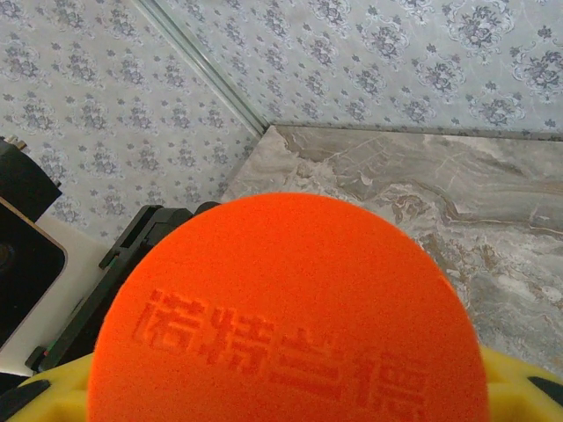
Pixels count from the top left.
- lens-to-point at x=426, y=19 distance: 0.393m
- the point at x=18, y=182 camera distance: 0.098m
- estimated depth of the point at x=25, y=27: 0.553m
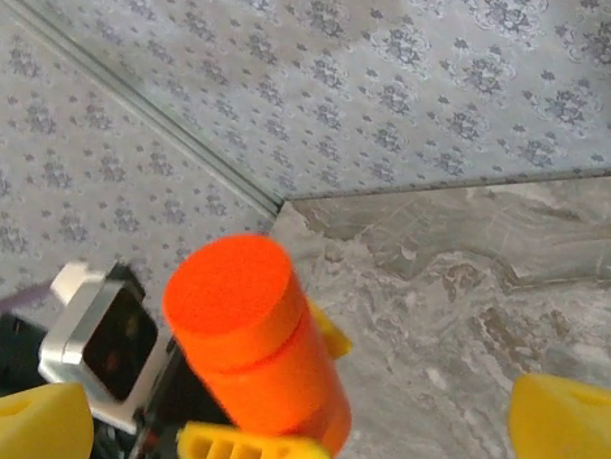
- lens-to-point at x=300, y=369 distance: 0.197m
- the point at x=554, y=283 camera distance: 0.524m
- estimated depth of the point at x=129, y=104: 0.838m
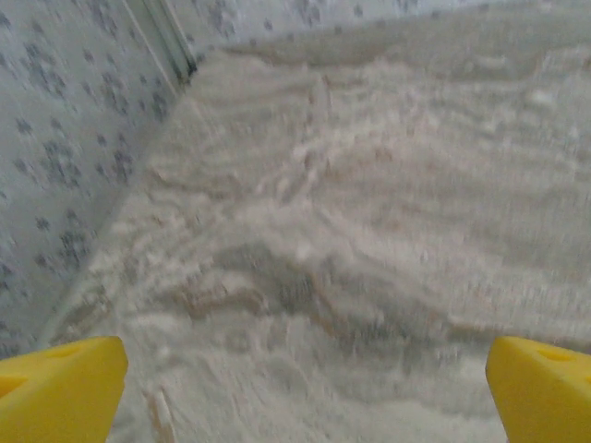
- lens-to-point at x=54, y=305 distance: 0.336m
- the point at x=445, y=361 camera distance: 0.196m
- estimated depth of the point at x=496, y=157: 0.273m
